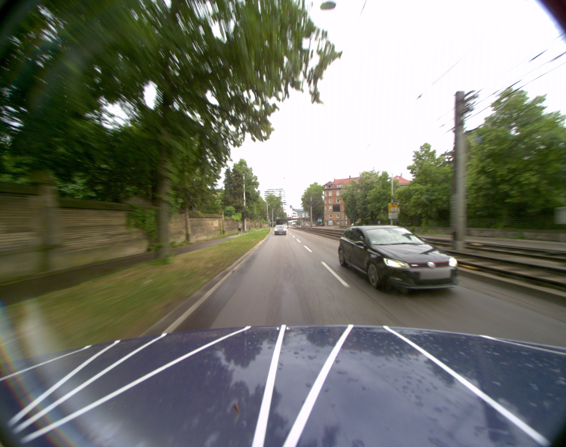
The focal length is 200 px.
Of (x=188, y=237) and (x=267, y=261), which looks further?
(x=188, y=237)

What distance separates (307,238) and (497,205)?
63.8 feet

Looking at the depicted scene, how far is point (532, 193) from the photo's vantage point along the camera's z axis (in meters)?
16.8

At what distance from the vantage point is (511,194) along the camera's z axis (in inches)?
659

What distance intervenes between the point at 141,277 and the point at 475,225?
3465cm

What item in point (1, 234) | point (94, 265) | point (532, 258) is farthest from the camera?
point (532, 258)

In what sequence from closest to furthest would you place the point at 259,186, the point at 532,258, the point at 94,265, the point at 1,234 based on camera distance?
the point at 1,234 < the point at 94,265 < the point at 532,258 < the point at 259,186

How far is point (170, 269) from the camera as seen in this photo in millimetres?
6515

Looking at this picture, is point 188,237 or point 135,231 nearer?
point 135,231

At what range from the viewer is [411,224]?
3829cm

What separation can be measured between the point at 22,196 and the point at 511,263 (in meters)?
15.8

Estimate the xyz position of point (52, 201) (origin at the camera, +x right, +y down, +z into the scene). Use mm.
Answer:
(-7364, -759, 6304)

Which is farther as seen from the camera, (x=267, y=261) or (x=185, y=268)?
(x=267, y=261)

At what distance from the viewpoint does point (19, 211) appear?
562 centimetres

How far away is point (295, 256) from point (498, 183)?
2047cm

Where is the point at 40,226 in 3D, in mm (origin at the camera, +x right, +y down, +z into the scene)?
(-7380, 26, 6018)

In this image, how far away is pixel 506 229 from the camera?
18.5 meters

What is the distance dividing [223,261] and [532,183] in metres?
23.5

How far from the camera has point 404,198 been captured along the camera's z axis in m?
30.5

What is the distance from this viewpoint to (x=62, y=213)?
6.70 m

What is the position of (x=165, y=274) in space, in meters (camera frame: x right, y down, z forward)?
(-3.57, 1.48, 6.00)

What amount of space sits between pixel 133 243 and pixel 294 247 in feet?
30.5

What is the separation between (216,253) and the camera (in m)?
10.4
